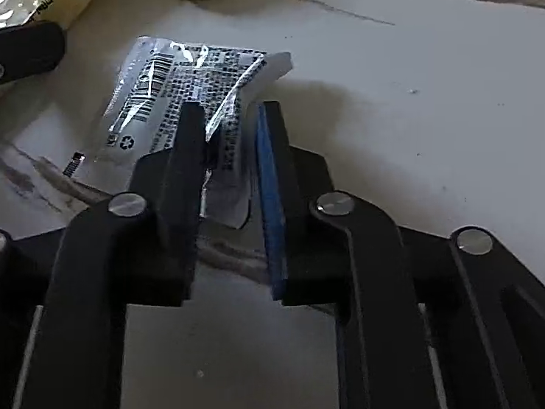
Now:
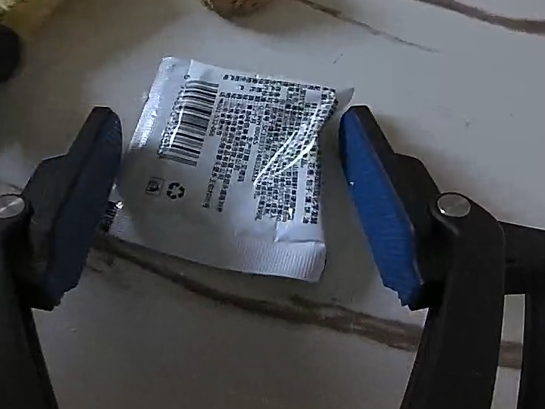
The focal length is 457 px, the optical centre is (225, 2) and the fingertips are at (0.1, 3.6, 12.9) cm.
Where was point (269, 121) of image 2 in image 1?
[209, 83]
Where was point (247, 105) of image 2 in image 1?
[192, 70]
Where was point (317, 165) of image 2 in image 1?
[239, 118]
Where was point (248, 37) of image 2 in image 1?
[213, 18]
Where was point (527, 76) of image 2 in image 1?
[492, 44]
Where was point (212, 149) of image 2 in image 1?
[162, 109]
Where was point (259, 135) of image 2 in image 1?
[201, 95]
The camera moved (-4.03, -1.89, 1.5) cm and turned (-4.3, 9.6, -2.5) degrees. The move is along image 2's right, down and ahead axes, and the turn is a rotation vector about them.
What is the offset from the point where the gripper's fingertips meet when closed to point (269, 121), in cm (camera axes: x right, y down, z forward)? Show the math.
Same point in image 1: (209, 83)
Lens distortion: small
Without the rotation = (209, 83) rotated by (4.3, -9.6, 2.5) degrees = (129, 47)
Shift in x = 129 − 269 = -140 px
Pixels from centre = 129 − 225 = -96 px
Depth = (focal length × move right − pixels from centre × move ahead) ÷ shift = (457 × (-4.03) − (-96) × 1.5) ÷ (-140) = (-1841.71 − (-144)) ÷ (-140) = -1697.71 ÷ (-140) = 12.1 cm
Right of the camera ≈ 1.2 cm
Down from the camera ≈ 3.3 cm
Offset = (right, down, depth) − fingertips = (1.2, 3.3, 12.1) − (0.1, 3.6, 12.9) = (1.1, -0.3, -0.8) cm
Between the fingers? yes
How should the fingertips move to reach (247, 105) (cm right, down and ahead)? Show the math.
Same point in image 1: (192, 70)
Lens distortion: small
Without the rotation = (192, 70) rotated by (4.3, -9.6, 2.5) degrees = (112, 33)
Shift in x = 112 − 247 = -135 px
Pixels from centre = 112 − 225 = -113 px
Depth = (focal length × move right − pixels from centre × move ahead) ÷ shift = (457 × (-4.03) − (-113) × 1.5) ÷ (-135) = (-1841.71 − (-169.5)) ÷ (-135) = -1672.21 ÷ (-135) = 12.4 cm
Right of the camera = (x − centre x) × depth ÷ focal length = (247 − 225) × 12.4 ÷ 457 = 0.6 cm
Down from the camera = (y − centre y) × depth ÷ focal length = (105 − 2) × 12.4 ÷ 457 = 2.8 cm
Offset = (right, down, depth) − fingertips = (0.6, 2.8, 12.4) − (0.1, 3.6, 12.9) = (0.5, -0.8, -0.5) cm
Between the fingers? yes
